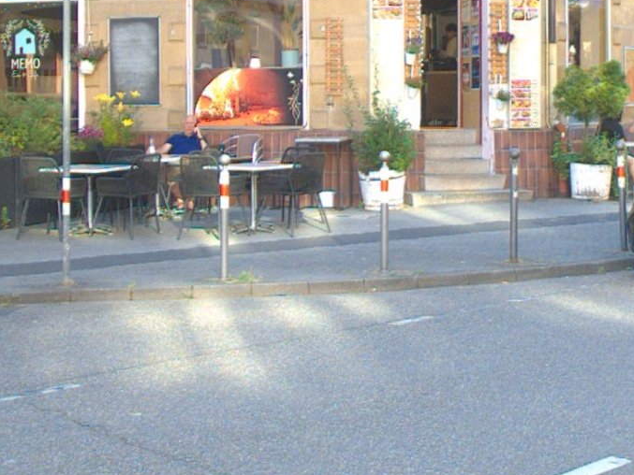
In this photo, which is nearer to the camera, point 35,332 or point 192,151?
point 35,332

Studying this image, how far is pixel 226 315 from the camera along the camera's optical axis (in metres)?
11.8

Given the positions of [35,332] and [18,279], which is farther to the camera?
[18,279]

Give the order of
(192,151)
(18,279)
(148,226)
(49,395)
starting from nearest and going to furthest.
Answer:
(49,395)
(18,279)
(148,226)
(192,151)

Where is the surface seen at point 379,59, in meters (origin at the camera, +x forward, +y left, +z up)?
(20.10, -0.83, 2.27)

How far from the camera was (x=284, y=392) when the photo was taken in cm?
832

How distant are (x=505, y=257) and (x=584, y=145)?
639 cm

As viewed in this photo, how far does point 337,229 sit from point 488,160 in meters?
4.05

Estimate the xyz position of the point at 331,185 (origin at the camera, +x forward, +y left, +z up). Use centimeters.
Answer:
(2027, -18, 66)

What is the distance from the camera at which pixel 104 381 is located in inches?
351

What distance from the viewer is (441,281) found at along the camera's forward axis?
44.5 ft

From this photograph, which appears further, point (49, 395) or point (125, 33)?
point (125, 33)

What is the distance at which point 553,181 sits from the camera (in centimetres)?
2094

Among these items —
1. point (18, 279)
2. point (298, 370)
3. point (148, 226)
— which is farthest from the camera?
point (148, 226)

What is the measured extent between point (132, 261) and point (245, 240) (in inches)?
76.9

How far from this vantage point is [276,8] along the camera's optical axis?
25679 mm

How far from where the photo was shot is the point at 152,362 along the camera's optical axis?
9.61 metres

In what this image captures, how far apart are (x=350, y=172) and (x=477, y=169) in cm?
182

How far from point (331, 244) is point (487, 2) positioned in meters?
5.97

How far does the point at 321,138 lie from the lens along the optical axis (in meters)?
19.6

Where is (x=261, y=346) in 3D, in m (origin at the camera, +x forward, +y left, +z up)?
(10.30, 0.37, -0.69)

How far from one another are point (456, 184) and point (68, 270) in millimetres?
7273

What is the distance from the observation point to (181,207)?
777 inches
